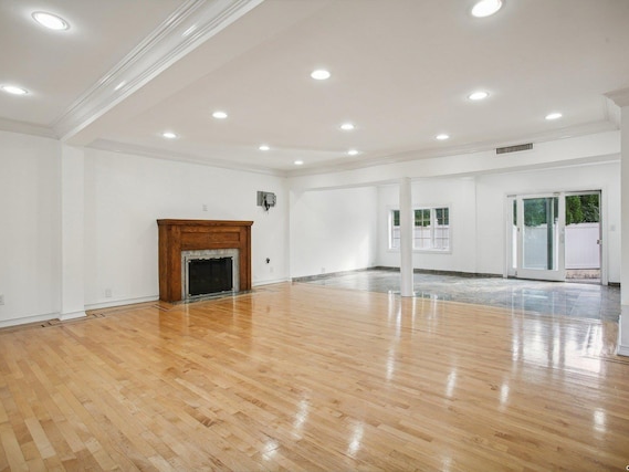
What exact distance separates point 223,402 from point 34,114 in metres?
4.18

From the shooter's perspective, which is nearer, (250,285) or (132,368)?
(132,368)

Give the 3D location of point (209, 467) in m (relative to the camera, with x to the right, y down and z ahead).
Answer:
(-0.54, 1.18, 1.81)

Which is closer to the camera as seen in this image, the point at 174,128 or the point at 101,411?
the point at 101,411

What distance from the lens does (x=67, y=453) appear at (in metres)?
1.93

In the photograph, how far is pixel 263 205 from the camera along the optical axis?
7927mm

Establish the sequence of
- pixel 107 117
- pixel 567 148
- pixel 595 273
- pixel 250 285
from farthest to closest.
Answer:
pixel 595 273 > pixel 250 285 > pixel 567 148 > pixel 107 117

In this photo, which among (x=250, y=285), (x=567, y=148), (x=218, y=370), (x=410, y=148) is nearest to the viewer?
(x=218, y=370)

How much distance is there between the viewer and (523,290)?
7.07 metres

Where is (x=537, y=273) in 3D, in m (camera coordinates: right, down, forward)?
(5.28, 0.89, 8.38)

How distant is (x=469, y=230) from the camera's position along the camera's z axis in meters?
9.34

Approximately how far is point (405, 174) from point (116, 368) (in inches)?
211

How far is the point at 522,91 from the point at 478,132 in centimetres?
148

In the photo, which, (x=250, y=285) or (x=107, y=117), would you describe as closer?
(x=107, y=117)

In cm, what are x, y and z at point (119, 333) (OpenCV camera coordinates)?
(-233, 116, 423)

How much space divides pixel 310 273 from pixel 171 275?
379 centimetres

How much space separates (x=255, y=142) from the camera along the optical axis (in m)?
5.62

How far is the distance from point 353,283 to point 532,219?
460 cm

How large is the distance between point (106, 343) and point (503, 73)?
188 inches

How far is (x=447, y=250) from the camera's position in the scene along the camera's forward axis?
9726 millimetres

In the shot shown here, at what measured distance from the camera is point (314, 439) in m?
2.05

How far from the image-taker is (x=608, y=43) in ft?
8.67

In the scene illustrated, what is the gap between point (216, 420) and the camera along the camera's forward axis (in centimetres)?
225
